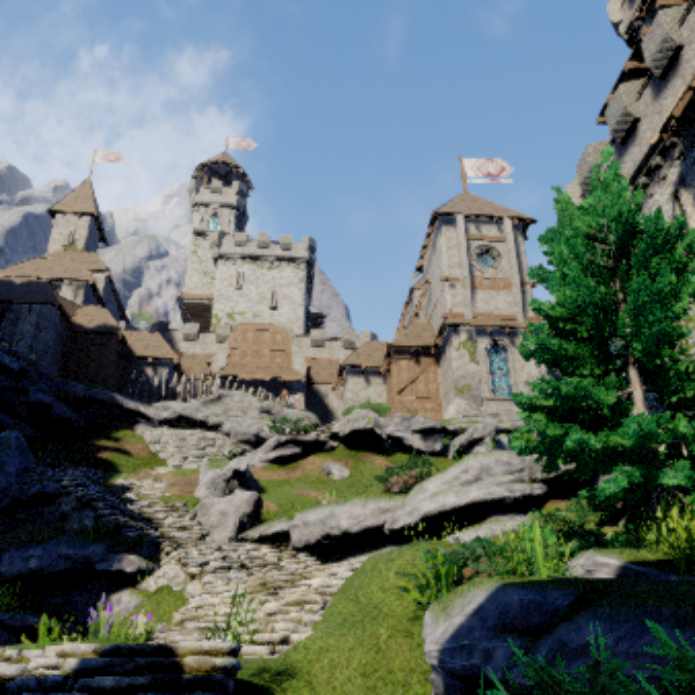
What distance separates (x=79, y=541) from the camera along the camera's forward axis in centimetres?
1670

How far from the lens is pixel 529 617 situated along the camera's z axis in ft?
19.2

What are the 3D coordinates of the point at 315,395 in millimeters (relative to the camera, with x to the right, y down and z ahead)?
(-2244, 3653, 48220)

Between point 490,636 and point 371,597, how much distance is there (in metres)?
4.48

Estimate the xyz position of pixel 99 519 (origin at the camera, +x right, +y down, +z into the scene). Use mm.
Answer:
(-6778, 4760, 18025)

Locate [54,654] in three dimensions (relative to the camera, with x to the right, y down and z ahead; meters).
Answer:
(-3.29, 3.48, 7.32)

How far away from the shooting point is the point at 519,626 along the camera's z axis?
584 cm

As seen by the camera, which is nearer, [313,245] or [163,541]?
[163,541]

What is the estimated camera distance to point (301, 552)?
18258 mm

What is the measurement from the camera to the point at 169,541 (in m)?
17.1

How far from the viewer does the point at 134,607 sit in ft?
49.9

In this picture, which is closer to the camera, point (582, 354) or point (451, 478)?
point (582, 354)

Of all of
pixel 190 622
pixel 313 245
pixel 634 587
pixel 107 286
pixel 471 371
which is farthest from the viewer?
pixel 313 245

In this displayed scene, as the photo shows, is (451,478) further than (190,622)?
Yes

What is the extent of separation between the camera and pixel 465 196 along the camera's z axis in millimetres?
50156

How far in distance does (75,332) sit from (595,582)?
4095 centimetres

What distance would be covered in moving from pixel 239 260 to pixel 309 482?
5297 centimetres

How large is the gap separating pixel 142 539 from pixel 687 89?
20.9m

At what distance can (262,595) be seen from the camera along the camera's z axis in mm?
12921

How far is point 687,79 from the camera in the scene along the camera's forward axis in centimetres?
2204

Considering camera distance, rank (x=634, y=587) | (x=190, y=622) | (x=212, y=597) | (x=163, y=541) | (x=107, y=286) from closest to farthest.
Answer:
(x=634, y=587), (x=190, y=622), (x=212, y=597), (x=163, y=541), (x=107, y=286)

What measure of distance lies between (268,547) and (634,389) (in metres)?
11.8

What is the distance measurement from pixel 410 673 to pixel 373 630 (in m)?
1.02
